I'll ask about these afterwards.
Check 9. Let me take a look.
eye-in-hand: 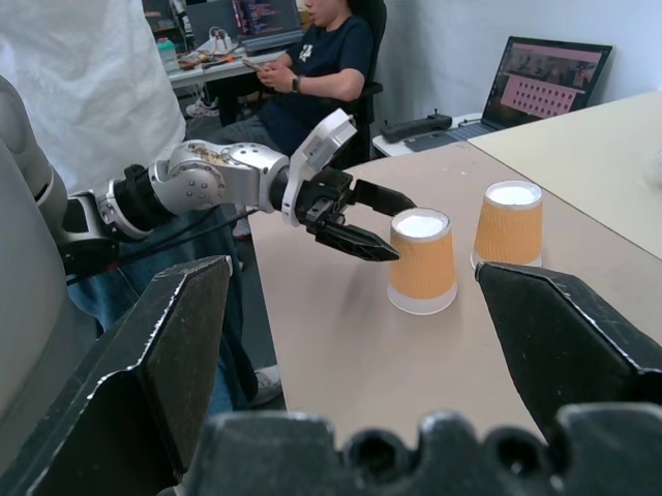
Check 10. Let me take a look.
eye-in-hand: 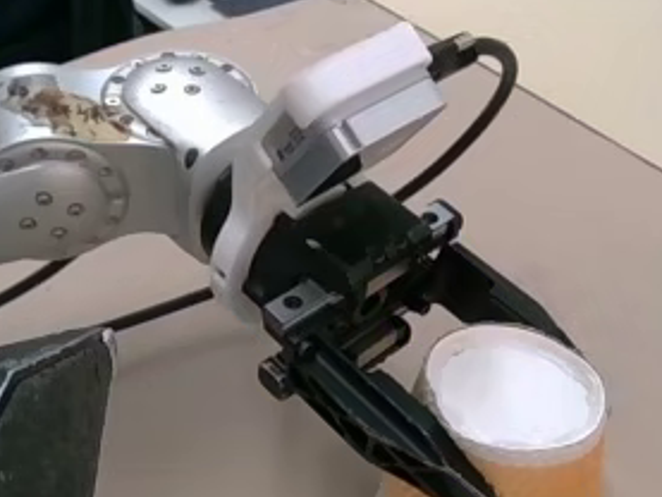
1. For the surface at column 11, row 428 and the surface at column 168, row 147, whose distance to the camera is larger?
The surface at column 168, row 147.
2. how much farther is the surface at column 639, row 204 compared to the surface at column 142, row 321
8 centimetres.
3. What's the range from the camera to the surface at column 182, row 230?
33 centimetres.
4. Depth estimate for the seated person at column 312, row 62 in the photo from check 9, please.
142 centimetres.
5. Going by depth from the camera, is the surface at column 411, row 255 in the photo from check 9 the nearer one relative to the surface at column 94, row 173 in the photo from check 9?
Yes.
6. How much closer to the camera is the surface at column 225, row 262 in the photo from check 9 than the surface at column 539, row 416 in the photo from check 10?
16 centimetres.
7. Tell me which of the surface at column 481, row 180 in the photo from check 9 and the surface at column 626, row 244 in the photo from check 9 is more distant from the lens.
The surface at column 481, row 180 in the photo from check 9.
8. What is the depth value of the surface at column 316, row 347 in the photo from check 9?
38 centimetres.
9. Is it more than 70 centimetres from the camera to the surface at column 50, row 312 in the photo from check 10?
No.
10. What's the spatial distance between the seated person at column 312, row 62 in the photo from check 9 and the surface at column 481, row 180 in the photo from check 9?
103 centimetres.
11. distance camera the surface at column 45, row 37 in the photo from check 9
57 centimetres.
